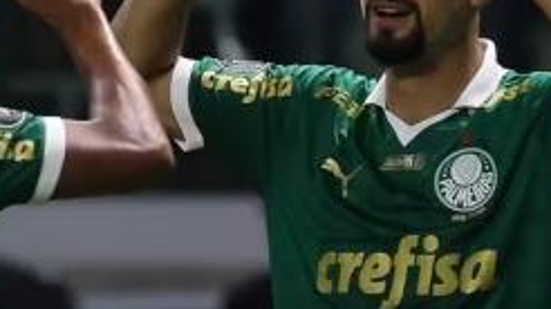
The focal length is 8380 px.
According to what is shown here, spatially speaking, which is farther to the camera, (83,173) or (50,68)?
(50,68)

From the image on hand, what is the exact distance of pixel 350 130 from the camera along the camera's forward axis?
14.8m

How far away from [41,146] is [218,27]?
13.2m

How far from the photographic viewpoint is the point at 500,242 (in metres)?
14.4

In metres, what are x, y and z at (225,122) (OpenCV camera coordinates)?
(-0.09, -0.06, 15.17)

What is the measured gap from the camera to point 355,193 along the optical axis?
14661 millimetres

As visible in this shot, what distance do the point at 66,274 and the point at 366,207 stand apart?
1191cm

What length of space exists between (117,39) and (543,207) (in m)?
1.17

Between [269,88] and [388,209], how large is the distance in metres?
0.56

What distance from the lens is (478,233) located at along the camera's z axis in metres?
14.4

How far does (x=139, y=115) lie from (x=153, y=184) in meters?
0.20

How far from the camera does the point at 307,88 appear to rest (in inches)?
592

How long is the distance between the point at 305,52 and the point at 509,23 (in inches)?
26.8

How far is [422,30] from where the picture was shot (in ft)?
48.0

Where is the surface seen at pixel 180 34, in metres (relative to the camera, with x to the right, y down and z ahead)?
(-0.17, -0.22, 15.39)

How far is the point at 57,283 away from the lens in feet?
65.8

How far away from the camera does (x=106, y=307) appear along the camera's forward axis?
26515 mm

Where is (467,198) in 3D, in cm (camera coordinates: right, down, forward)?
(33, 8, 1448)

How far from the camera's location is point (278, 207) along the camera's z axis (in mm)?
14863

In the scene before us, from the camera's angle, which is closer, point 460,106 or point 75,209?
point 460,106

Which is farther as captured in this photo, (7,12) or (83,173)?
(7,12)
